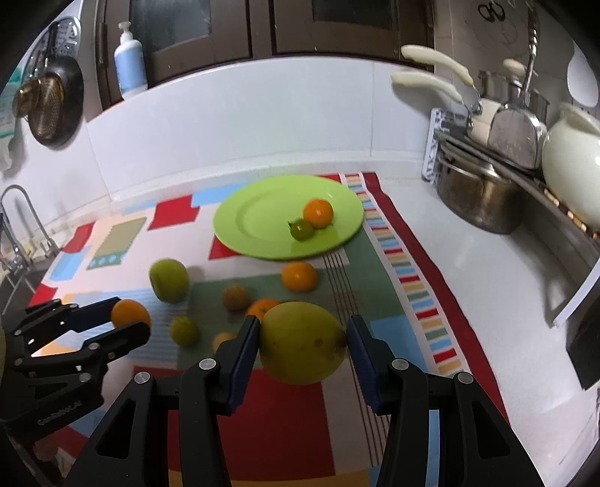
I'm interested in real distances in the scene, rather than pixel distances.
The vector from point (482, 318) to point (213, 322) has a length of 29.2 centimetres.
In camera coordinates, point (482, 318) has a depth of 19.4 centimetres.
As the crow flies, point (308, 154) to point (278, 159) is 5.9 centimetres.
The vector from point (303, 214) to point (408, 211) has a length of 18.3 centimetres.
The camera sees point (278, 159) at a depth of 40.7 centimetres.
Measured from the camera, point (213, 322) is 21.5 centimetres away.
Along the optical axis, point (308, 154) is offset behind point (408, 211) by 5.8 centimetres.
The camera's distance to point (303, 214) comes out to 30.8 centimetres.
